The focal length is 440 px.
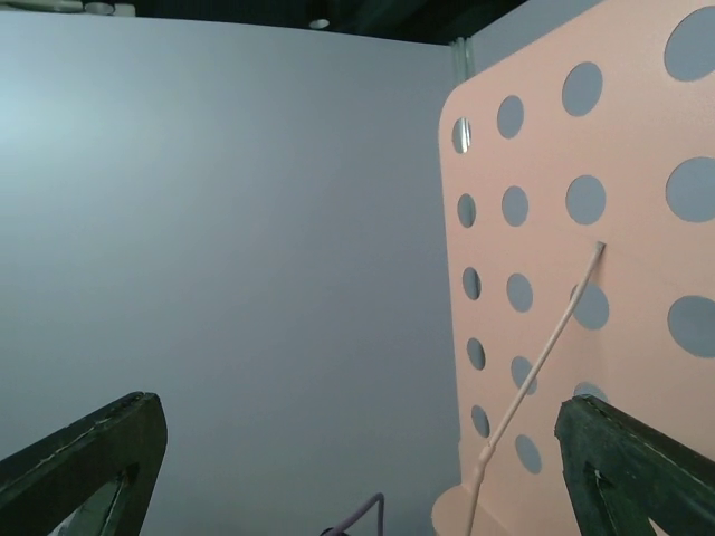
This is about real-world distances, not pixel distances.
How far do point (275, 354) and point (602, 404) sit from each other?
68.0 centimetres

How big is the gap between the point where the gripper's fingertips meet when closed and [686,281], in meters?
0.117

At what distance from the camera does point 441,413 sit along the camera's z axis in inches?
34.47

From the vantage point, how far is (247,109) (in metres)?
0.682

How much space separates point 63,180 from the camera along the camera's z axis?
589 mm

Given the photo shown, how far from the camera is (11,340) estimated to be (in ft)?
1.896

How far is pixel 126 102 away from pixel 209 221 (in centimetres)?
20.0

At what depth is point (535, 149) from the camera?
19.7cm

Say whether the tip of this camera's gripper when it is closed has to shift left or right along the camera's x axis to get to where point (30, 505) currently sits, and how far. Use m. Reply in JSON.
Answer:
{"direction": "left", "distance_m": 0.045}

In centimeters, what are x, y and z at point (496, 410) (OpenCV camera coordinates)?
(8.0, 8.3, 25.0)

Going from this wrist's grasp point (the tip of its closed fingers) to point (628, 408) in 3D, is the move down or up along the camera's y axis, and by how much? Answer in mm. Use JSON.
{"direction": "down", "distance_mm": 22}

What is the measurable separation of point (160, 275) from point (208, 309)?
8.8 cm

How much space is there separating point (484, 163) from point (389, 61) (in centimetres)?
62.3

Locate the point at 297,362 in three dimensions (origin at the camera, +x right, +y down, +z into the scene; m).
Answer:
(-0.102, 0.164, 0.743)

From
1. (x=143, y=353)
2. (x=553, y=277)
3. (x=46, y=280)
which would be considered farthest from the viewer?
(x=143, y=353)

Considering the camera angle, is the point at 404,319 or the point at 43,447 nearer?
the point at 43,447

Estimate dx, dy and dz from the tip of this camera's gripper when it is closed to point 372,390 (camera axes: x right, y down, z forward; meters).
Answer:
(0.027, 0.196, 0.711)

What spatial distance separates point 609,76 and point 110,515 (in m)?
0.195

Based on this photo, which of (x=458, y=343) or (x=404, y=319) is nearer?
(x=458, y=343)

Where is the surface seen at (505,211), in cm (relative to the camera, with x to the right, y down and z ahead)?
(7.5, -2.8, 22.3)

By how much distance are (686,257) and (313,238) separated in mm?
628

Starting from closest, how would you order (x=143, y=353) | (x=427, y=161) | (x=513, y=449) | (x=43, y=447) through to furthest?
(x=43, y=447)
(x=513, y=449)
(x=143, y=353)
(x=427, y=161)

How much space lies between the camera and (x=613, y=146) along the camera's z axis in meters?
0.160

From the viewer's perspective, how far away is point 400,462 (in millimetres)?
841

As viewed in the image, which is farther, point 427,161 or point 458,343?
point 427,161

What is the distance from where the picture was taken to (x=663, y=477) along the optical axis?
0.062 meters

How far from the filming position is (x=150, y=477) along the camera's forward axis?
9.0cm
